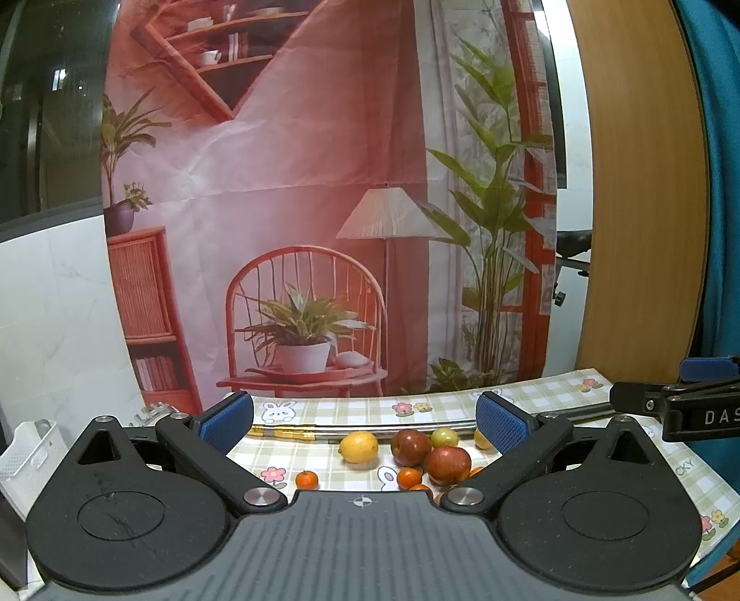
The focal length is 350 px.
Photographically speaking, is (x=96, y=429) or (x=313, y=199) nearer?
(x=96, y=429)

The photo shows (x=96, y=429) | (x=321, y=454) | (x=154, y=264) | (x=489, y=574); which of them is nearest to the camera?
(x=489, y=574)

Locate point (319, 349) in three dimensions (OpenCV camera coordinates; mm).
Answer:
(-114, 96, 887)

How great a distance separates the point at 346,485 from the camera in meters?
0.49

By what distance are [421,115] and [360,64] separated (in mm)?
201

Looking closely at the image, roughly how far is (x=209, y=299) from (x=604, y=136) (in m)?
1.06

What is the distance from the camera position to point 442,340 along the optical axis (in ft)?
3.00

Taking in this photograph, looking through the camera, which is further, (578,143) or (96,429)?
(578,143)

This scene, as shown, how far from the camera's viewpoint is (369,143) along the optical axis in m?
0.74

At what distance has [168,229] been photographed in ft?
2.46

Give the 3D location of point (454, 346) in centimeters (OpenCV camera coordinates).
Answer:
(25.1, 9.4, 92.1)

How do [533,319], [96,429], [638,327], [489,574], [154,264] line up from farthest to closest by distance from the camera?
[533,319] > [154,264] > [638,327] > [96,429] > [489,574]

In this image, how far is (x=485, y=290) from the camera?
2.882 ft

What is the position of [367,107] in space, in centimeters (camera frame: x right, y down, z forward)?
(1.0, -48.5, 71.8)

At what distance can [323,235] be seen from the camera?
31.46 inches

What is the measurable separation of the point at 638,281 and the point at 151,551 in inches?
35.19

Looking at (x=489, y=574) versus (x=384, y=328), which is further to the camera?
(x=384, y=328)

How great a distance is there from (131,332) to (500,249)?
1.04m

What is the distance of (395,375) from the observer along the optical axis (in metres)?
0.94

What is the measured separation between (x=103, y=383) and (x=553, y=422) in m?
1.49

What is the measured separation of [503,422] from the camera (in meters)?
0.11

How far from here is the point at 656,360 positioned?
23.31 inches
